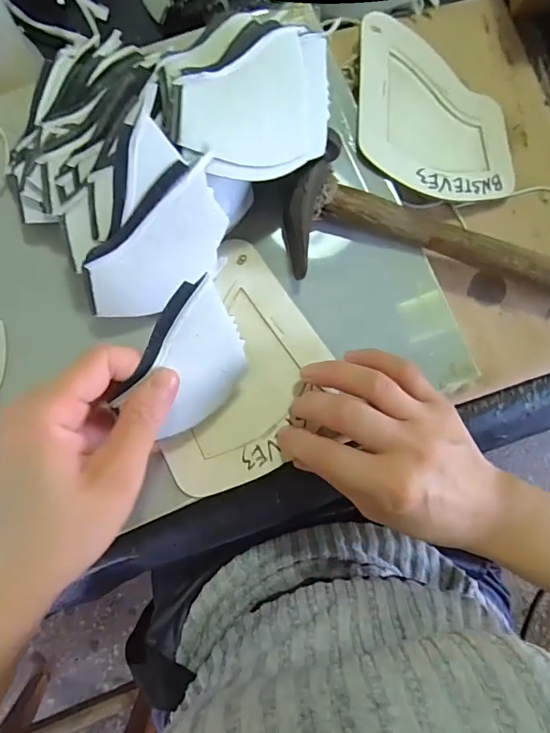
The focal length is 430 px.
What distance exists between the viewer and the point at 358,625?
0.27 m

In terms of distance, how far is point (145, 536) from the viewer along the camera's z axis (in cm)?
28.7

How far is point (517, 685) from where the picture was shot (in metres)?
0.17

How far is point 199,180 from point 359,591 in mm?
271

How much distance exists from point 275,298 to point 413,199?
5.12 inches

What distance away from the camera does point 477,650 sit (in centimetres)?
18.9

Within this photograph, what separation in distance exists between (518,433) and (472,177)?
197 mm

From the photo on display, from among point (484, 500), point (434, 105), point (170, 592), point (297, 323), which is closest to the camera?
point (484, 500)

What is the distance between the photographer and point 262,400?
272 millimetres

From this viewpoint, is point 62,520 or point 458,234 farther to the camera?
point 458,234

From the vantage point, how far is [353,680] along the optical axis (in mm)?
186

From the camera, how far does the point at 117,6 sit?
1.096 feet

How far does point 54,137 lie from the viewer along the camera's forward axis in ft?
0.80

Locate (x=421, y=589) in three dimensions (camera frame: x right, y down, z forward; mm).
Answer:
(100, 153, 298)

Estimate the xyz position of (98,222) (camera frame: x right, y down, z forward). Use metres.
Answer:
(-0.095, -0.077, 0.232)

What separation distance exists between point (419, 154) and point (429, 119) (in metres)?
0.03

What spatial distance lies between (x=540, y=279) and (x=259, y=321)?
0.620 ft

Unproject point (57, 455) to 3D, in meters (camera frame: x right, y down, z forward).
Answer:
(-0.091, 0.037, 0.180)

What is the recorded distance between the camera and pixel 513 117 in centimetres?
32.9

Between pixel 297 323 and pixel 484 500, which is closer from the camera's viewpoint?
pixel 484 500

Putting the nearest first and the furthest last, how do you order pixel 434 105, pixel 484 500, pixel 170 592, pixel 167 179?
pixel 167 179 → pixel 484 500 → pixel 434 105 → pixel 170 592

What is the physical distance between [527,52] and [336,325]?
270mm

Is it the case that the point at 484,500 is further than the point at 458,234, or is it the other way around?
the point at 458,234
